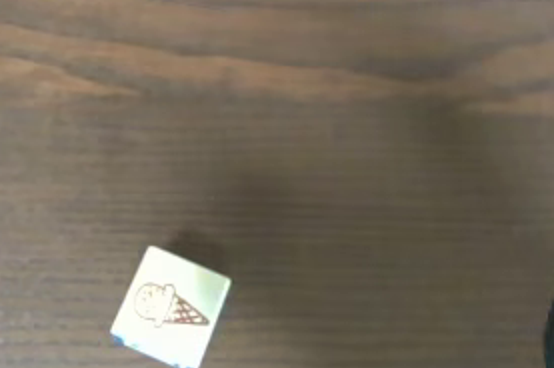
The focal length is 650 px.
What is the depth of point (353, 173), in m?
0.266
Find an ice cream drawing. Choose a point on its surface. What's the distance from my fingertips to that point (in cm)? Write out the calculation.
Where the fingertips would meet: pixel (218, 341), depth: about 9.5 cm
Ice cream drawing: pixel (161, 307), depth: about 20.7 cm
Ahead = object depth - fingertip depth = 20.7 - 9.5 = 11.2 cm
Right of the fingertips: about -1.9 cm
Down from the fingertips: about 3.0 cm
Distance = sqrt(ahead^2 + right^2 + down^2) = sqrt(11.2^2 + (-1.9)^2 + 3.0^2) = 11.7 cm
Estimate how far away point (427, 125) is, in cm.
27.8
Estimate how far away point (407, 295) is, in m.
0.247
